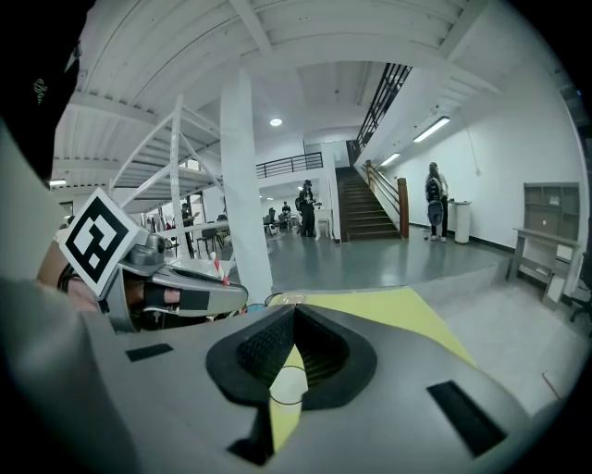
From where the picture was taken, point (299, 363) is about 1 ft away.
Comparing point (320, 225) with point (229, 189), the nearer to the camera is point (229, 189).
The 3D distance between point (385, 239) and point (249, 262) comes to 9 ft.
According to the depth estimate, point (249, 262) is 4 ft from the camera.
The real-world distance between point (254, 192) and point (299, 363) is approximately 4 ft.
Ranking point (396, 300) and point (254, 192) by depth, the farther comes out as point (254, 192).
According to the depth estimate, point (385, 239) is 9 ft from the camera.
